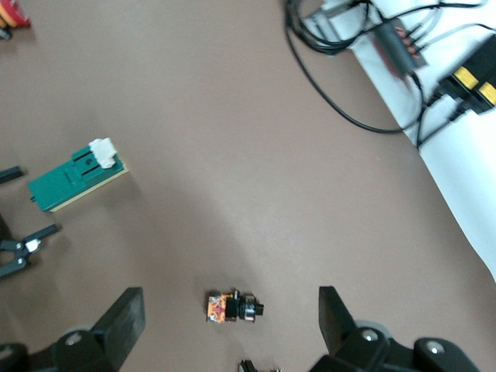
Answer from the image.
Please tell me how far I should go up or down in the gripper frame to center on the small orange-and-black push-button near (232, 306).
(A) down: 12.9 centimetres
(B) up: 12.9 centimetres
(A) down: 12.9 centimetres

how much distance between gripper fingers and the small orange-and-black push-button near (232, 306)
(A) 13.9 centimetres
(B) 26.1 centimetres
(B) 26.1 centimetres

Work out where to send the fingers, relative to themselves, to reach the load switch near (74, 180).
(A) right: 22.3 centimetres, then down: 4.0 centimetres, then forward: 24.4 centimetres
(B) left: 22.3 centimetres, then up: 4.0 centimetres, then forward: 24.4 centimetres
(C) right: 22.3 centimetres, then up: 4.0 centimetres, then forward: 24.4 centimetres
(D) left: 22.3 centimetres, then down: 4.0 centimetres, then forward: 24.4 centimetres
(B) left: 22.3 centimetres, then up: 4.0 centimetres, then forward: 24.4 centimetres

